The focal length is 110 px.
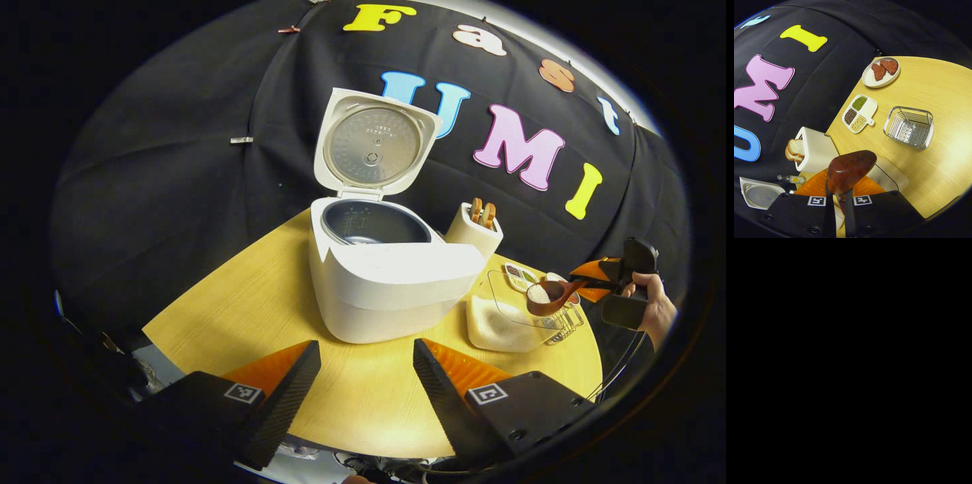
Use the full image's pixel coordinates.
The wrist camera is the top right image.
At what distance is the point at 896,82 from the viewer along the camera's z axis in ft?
1.24

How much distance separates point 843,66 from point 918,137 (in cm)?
62.0

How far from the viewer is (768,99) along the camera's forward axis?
1.456 ft

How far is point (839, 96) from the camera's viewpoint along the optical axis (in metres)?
0.67

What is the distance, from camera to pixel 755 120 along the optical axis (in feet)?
1.40

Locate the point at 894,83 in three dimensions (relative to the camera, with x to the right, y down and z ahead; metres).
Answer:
(0.168, -0.162, 0.384)

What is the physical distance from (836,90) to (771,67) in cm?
44.2

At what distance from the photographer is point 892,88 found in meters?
0.38

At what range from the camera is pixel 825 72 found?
57.0 cm

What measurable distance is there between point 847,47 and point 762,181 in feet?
4.17

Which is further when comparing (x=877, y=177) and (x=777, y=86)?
(x=777, y=86)

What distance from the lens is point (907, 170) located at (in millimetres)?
229

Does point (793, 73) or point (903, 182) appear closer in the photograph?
point (903, 182)

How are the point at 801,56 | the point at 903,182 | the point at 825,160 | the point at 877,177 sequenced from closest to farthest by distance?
the point at 903,182, the point at 877,177, the point at 825,160, the point at 801,56

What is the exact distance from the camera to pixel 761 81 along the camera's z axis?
38.3cm

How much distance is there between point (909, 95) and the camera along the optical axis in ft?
1.05

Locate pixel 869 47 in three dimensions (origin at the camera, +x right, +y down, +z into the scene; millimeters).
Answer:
(162, -644, 658)

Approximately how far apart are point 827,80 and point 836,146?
0.43m

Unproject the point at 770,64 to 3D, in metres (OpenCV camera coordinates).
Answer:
(-0.439, -0.359, 0.374)

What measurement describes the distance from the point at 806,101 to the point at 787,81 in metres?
0.18

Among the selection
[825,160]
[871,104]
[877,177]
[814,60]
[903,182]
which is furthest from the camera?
[814,60]

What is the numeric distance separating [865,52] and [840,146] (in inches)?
29.47

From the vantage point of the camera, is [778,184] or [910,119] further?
[778,184]
